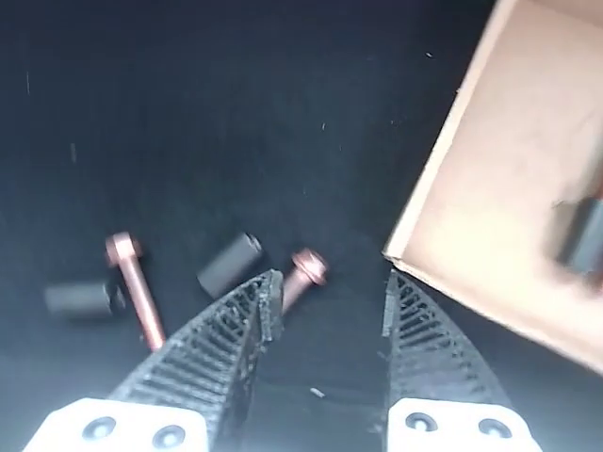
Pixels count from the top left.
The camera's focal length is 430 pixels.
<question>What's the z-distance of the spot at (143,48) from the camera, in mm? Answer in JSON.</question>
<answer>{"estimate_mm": 244}</answer>
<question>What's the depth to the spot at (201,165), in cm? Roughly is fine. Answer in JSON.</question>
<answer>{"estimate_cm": 24}</answer>
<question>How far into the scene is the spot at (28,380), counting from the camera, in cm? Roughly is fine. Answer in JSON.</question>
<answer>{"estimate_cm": 24}</answer>
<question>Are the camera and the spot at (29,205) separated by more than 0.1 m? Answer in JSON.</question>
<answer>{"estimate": true}</answer>
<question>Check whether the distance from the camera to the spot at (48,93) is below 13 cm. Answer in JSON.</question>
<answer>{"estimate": false}</answer>
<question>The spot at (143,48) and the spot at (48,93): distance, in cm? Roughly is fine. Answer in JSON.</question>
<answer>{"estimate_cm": 6}</answer>
